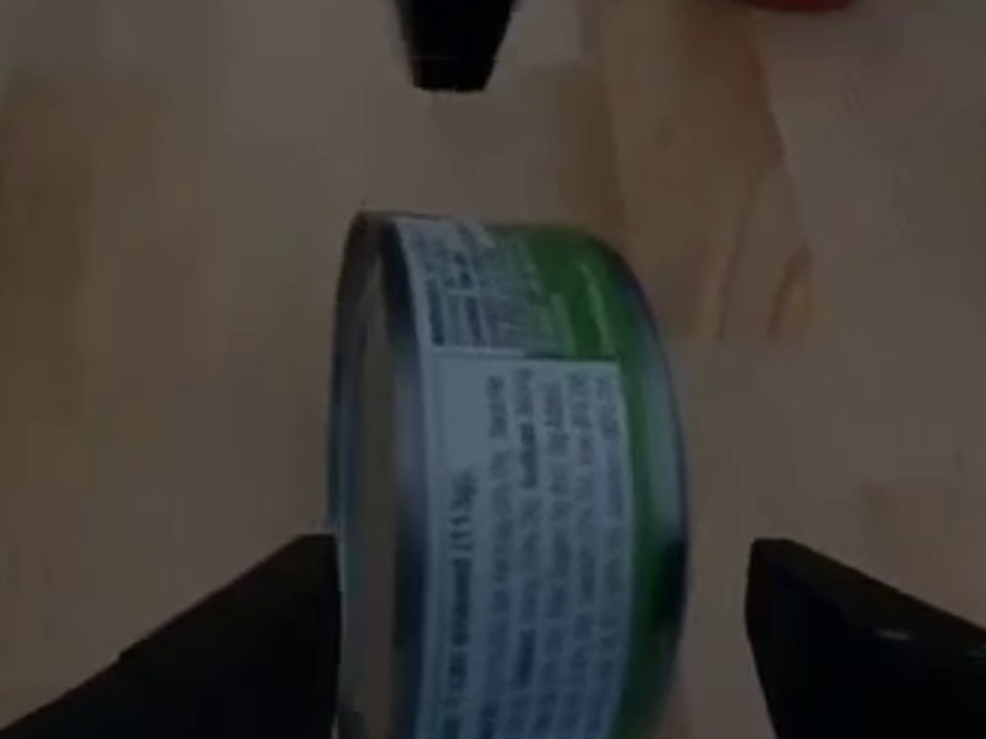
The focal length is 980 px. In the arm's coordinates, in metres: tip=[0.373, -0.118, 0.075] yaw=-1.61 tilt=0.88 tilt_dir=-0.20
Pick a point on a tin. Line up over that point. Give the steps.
Tin: pixel (499, 508)
Going straight down, the gripper lands at: (558, 589)
Error right in the image ≈ -0.008 m
Error up in the image ≈ 0.006 m
Image right, in the arm's axes = (cos(yaw), sin(yaw)) = (cos(-1.61), sin(-1.61)) = (-0.039, -0.999)
Image up, in the arm's axes = (-sin(yaw), cos(yaw)) = (0.999, -0.039)
Move = error right × image right + error up × image up = -0.008 × (-0.039, -0.999) + 0.006 × (0.999, -0.039) = (0.006, 0.008) m
Target = tip + move = (0.373, -0.118) + (0.006, 0.008) = (0.379, -0.110) m
Distance to move = √(0.006² + 0.008²) = 0.010 m
Lined up already (within 0.02 m)? 0.010 < 0.02, so yes
